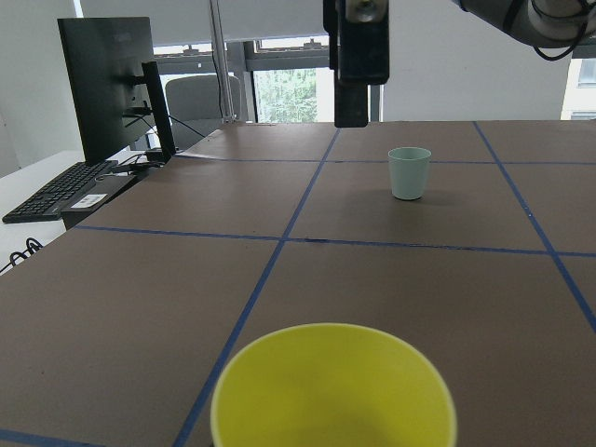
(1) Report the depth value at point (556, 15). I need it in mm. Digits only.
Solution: 433
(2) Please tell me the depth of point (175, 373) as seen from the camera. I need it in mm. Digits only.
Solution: 450
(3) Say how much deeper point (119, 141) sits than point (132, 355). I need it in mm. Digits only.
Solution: 638
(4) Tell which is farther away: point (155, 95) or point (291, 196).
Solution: point (155, 95)
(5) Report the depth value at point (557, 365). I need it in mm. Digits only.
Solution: 432
